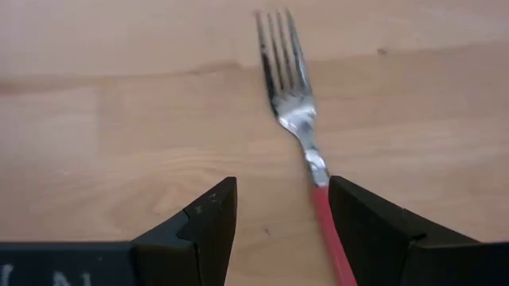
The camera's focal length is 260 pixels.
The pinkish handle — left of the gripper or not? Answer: no
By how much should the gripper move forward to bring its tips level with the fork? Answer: 0.072 m
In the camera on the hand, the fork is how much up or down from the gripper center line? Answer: up by 0.039 m
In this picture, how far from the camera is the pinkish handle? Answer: 0.152 m
